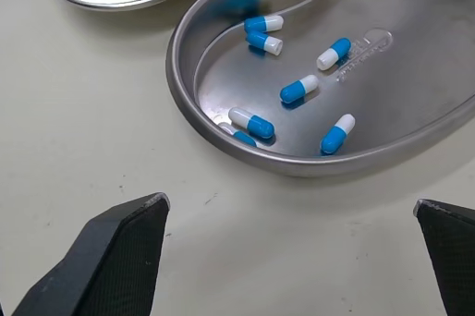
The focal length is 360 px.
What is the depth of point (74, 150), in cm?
16.7
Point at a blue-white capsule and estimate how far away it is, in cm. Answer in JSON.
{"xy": [296, 91], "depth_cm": 16.3}
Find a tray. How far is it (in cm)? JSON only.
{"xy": [429, 63], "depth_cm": 17.2}
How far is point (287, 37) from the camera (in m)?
0.183
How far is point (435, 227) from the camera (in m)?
0.094
